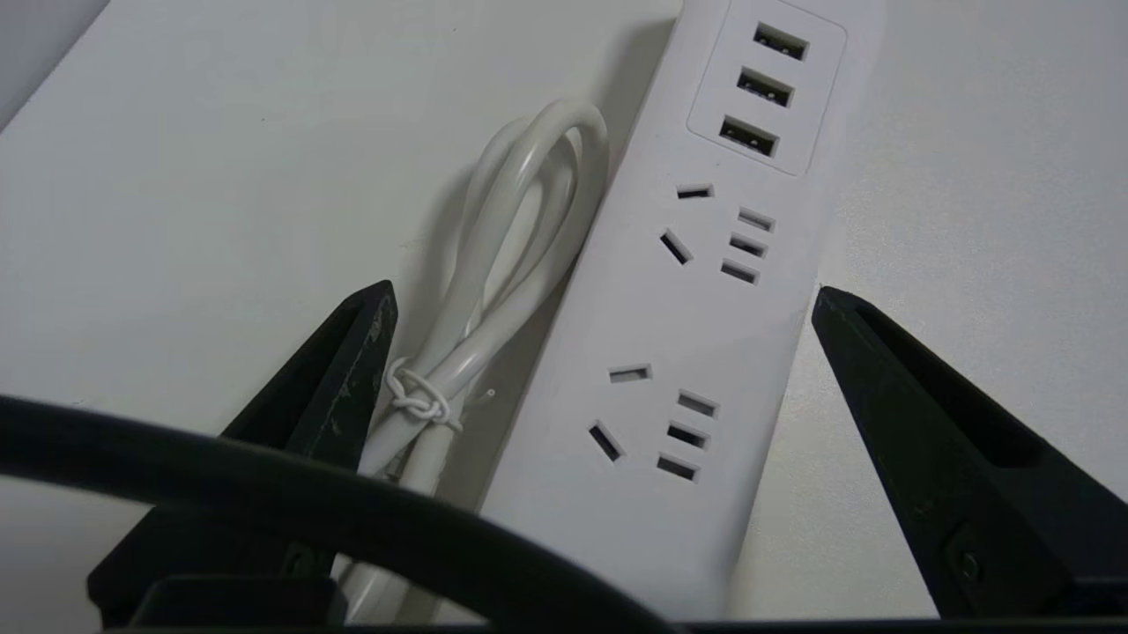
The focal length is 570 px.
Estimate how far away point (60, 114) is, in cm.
13.5
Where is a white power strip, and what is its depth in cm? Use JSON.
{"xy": [669, 309], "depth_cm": 11.1}
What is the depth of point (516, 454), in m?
0.10
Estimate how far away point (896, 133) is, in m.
0.16
